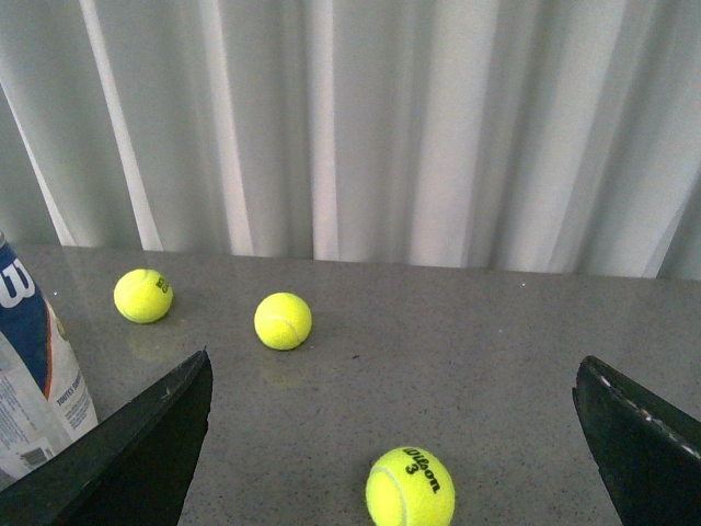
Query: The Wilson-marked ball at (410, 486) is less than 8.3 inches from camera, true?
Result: no
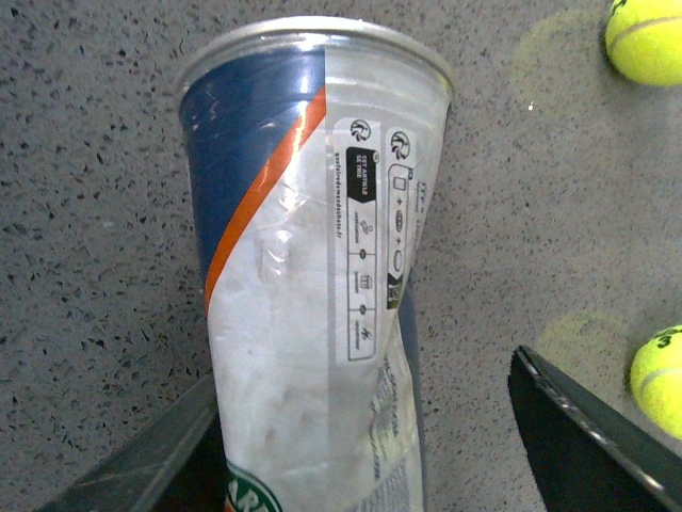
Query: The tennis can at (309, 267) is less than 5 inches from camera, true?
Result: yes
